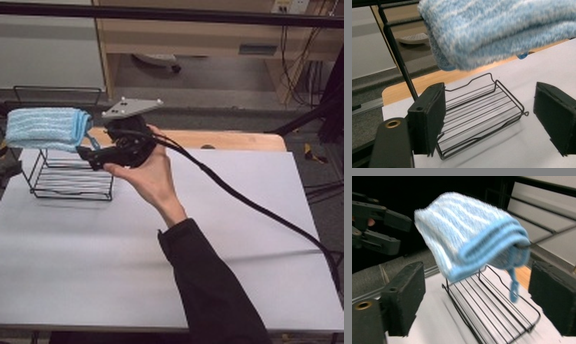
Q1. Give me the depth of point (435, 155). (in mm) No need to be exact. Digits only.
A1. 302

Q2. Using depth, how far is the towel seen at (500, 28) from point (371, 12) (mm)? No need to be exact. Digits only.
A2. 1270

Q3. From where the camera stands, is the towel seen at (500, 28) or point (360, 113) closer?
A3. towel seen at (500, 28)

